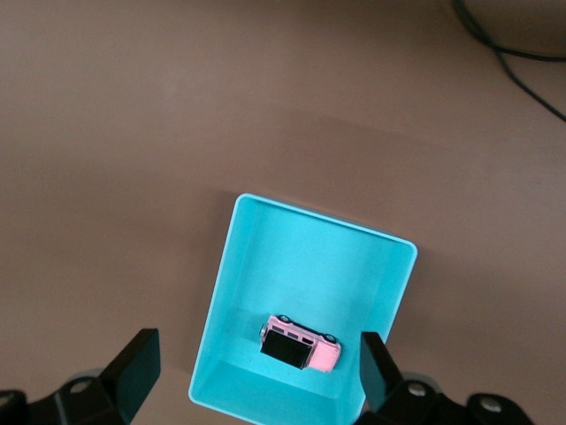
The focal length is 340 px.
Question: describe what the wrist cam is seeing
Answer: A light blue rectangular bin sits on a plain brownish surface with a small pink and black toy vehicle inside it. Two dark gripper fingers come in from the bottom left and right. A black cable crosses the top right corner.

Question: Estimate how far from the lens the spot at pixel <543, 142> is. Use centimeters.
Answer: ~47.5 cm

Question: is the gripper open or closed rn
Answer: It's open, with a wide gap between the two fingers.

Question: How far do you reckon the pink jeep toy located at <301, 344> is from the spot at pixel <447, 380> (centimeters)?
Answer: ~24.3 cm

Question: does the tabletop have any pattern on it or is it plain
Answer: Plain, with soft shadows

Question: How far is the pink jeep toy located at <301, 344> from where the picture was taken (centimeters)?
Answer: ~50.6 cm

